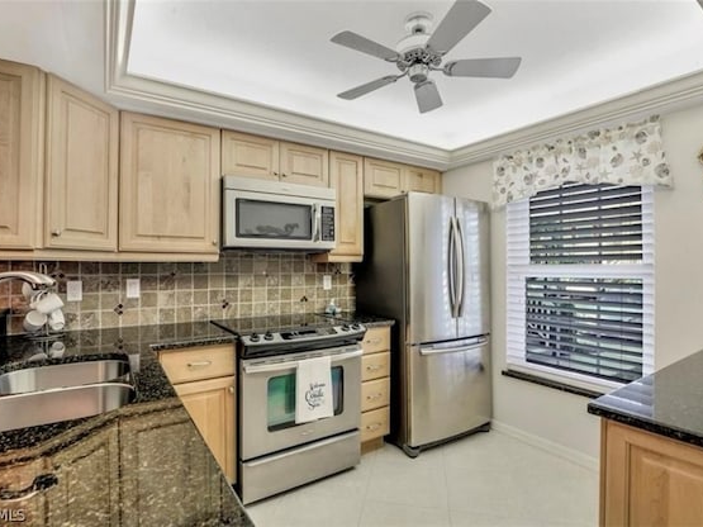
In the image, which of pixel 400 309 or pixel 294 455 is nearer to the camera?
pixel 294 455

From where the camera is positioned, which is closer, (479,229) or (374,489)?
(374,489)

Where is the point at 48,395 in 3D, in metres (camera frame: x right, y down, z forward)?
(-1.05, 0.46, 1.33)

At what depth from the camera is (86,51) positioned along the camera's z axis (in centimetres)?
161

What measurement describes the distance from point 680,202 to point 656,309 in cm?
62

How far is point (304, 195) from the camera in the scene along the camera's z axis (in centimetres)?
265

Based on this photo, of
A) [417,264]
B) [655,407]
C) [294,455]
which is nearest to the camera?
[655,407]

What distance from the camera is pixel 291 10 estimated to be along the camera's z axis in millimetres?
1788

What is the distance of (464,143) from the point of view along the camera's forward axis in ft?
11.0

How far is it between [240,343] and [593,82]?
270 centimetres

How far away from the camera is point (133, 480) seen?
0.68 metres

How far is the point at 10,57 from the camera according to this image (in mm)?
1640

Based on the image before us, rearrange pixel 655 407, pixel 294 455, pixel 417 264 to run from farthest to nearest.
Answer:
pixel 417 264 > pixel 294 455 > pixel 655 407

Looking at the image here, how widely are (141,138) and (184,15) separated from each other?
72cm

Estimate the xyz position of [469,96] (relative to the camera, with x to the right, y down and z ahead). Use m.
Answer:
(0.83, -1.17, 2.75)

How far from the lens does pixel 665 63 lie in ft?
7.26

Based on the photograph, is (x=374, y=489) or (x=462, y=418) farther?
(x=462, y=418)

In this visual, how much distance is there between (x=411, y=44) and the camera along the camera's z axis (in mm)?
1711

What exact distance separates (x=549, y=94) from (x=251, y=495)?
3152 millimetres

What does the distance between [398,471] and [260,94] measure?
262cm

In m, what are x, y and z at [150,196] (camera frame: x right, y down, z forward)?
(-1.16, -0.38, 2.22)

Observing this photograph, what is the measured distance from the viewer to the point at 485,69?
5.77 ft

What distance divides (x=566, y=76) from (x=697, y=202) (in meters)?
1.04
